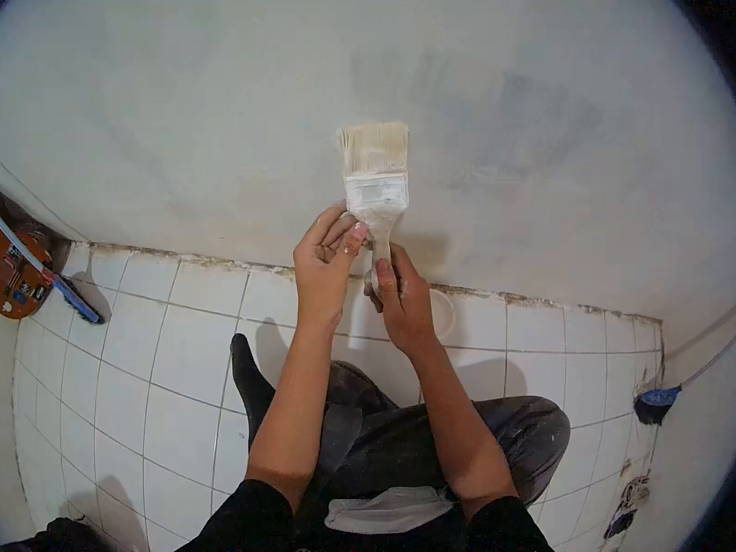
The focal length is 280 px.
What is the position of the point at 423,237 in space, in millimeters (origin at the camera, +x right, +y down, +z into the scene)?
(90, -61, 444)

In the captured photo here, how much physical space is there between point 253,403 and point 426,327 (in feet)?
0.950

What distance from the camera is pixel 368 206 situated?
28.3 centimetres

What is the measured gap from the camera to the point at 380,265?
32.1 centimetres

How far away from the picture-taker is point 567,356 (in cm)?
58.6

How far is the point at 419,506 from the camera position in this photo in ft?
1.005

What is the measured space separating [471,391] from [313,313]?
1.385ft

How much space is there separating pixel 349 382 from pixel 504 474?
276 millimetres

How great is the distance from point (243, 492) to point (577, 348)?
0.814m

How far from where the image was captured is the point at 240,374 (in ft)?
1.290

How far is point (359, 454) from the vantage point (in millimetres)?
333

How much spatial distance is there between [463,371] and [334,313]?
14.69 inches

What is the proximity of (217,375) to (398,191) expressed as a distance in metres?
0.516

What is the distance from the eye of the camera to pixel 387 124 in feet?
0.784

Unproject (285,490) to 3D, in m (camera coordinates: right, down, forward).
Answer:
(-0.092, 0.259, 0.256)

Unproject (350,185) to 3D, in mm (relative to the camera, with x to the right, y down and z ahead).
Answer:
(-16, -89, 269)

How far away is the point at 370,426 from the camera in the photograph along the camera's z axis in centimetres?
35.6

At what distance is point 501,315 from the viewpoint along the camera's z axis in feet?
1.974
